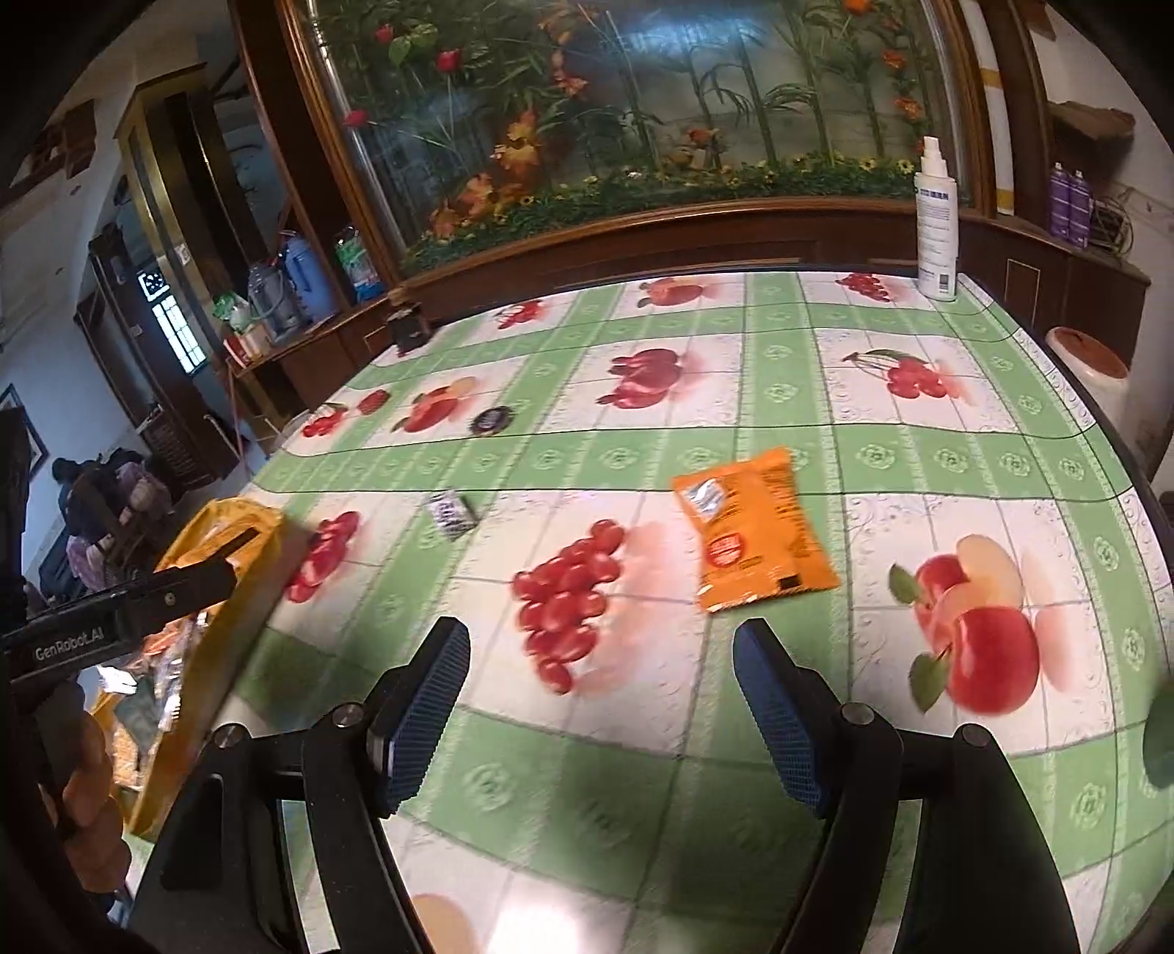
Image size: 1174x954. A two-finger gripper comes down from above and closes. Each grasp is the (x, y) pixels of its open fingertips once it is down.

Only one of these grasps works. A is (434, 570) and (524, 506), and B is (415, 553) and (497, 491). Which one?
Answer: B

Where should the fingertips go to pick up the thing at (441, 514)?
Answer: [[427, 536], [481, 500]]

